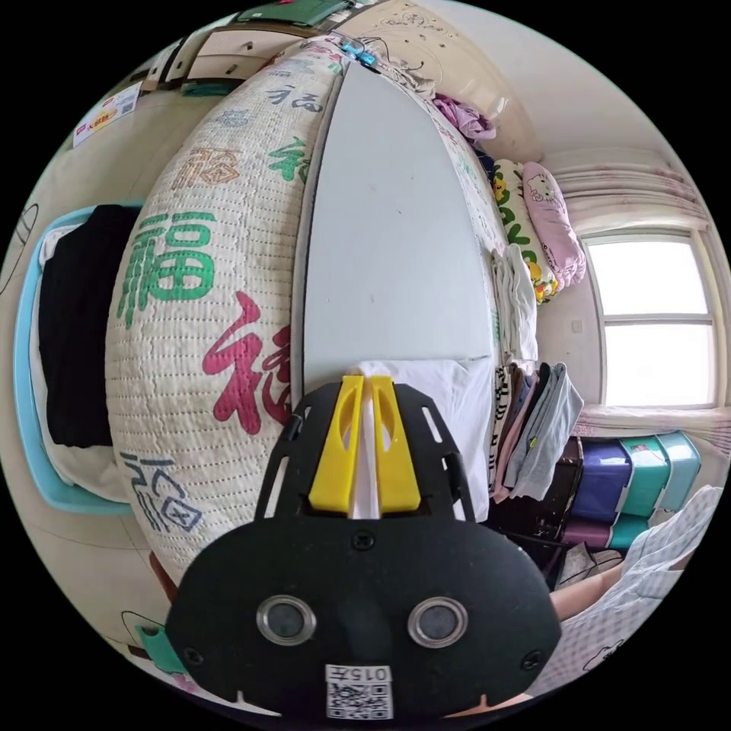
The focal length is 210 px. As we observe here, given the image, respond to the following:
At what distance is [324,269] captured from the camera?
0.161 metres

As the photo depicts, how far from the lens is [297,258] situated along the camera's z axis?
0.499 ft

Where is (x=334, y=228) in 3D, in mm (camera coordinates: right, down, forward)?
(-29, -131, 167)

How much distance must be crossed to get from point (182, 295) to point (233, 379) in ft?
0.221

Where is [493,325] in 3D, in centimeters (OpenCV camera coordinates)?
(30.2, -11.2, 45.1)

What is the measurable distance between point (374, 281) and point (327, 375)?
0.333ft

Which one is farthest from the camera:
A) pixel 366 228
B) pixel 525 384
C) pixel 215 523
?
pixel 525 384

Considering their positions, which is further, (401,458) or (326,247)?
(326,247)

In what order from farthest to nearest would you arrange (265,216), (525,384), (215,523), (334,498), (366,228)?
(525,384)
(366,228)
(265,216)
(215,523)
(334,498)

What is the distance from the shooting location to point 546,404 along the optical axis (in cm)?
39.4

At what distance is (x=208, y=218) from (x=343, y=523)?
0.203 meters

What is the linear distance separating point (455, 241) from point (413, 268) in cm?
16.8

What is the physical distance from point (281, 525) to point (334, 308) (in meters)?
0.152

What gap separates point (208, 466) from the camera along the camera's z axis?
0.353ft

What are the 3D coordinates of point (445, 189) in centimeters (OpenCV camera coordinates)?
(16.6, -38.5, 33.4)

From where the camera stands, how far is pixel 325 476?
68 millimetres

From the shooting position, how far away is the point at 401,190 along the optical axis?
23.1 centimetres

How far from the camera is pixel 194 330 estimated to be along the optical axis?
0.354 feet

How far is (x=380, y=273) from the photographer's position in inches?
7.83

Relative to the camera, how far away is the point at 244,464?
12.4 cm

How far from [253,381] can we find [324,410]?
2.75 inches

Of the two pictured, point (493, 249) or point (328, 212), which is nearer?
point (328, 212)

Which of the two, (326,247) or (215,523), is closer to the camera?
(215,523)
